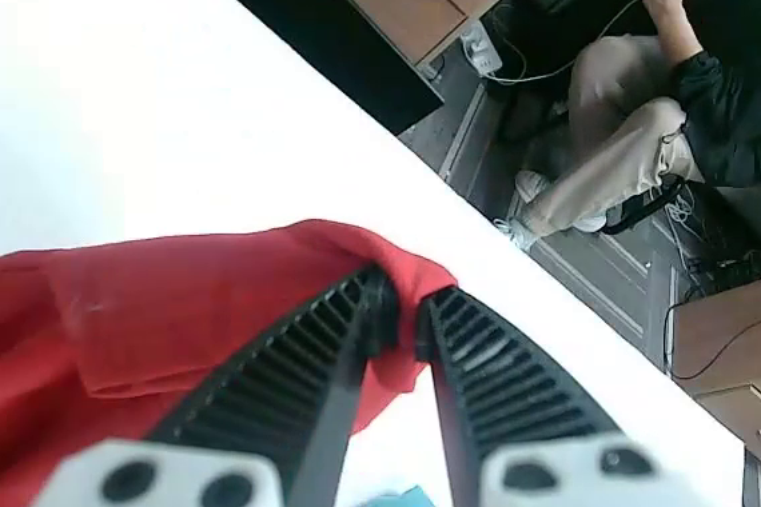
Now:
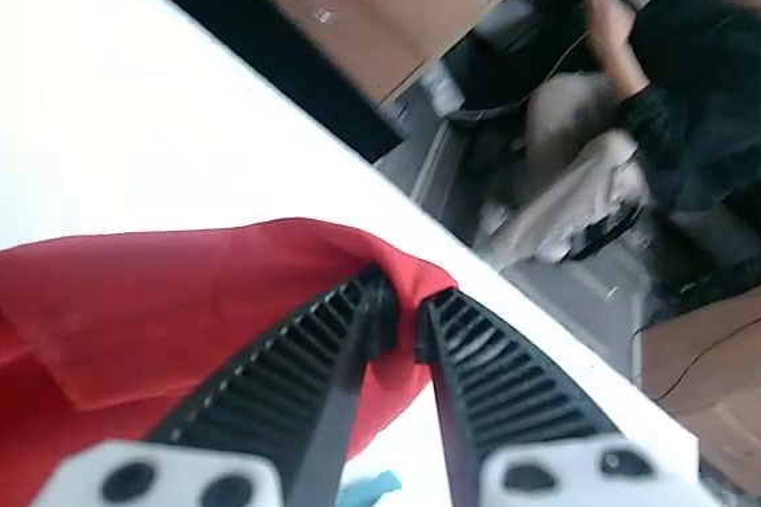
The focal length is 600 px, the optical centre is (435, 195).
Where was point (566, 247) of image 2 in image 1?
[603, 220]
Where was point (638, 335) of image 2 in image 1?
[672, 312]
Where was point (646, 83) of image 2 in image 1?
[699, 49]
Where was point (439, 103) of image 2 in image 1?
[478, 64]
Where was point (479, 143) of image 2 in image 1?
[517, 107]
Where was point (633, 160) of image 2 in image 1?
[681, 131]
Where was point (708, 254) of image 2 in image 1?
[751, 230]
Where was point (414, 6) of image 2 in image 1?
out of view
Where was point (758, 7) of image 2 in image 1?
out of view
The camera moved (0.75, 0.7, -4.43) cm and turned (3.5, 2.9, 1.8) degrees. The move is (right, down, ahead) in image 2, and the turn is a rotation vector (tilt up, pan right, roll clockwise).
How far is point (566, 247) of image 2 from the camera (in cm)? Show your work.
In image 1: (603, 220)
Lens distortion: small
With the camera's turn undone = (603, 220) rotated by (-3.5, -2.9, -1.8) degrees = (573, 252)
Shift in x = 573 − 566 = 7 px, too small to triangulate
Estimated depth ≈ 182.6 cm
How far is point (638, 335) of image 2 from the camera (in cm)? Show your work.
In image 1: (672, 312)
Lens distortion: small
With the camera's turn undone = (672, 312) rotated by (-3.5, -2.9, -1.8) degrees = (645, 341)
Shift in x = 645 − 638 = 7 px, too small to triangulate
Estimated depth ≈ 201.6 cm
